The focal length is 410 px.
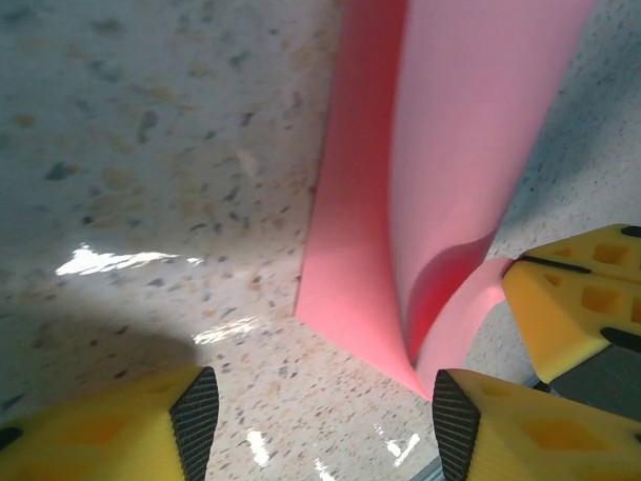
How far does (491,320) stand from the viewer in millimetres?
227

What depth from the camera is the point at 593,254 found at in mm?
142

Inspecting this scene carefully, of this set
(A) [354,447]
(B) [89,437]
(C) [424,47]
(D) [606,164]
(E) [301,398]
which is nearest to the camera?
(B) [89,437]

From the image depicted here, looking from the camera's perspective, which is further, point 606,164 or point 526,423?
point 606,164

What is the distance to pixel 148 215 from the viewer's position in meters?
0.069

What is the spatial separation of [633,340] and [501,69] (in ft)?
0.278

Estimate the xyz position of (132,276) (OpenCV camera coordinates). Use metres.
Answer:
(-0.033, 0.006, 0.072)

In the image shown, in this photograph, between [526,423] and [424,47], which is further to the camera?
[424,47]

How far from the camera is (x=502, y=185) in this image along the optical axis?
14.2cm

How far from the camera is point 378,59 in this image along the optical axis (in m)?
0.082

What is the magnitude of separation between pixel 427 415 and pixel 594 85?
186 millimetres

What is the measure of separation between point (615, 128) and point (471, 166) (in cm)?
13.6

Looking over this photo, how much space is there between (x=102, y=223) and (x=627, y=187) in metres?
0.336

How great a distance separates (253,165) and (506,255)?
0.154 metres

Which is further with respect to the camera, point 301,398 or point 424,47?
point 301,398

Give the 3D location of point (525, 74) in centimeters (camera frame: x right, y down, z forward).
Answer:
(6.1, -4.9, 12.0)

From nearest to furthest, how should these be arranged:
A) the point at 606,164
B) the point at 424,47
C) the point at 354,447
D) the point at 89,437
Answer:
the point at 89,437 → the point at 424,47 → the point at 354,447 → the point at 606,164

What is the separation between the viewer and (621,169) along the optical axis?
0.250 meters

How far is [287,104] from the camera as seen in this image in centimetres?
7.6

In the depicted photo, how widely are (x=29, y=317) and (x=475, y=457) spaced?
77 millimetres

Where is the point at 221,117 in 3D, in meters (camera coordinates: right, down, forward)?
(-0.017, -0.021, 0.069)

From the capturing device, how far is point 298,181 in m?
0.087

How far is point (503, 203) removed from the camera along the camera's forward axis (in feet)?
0.494
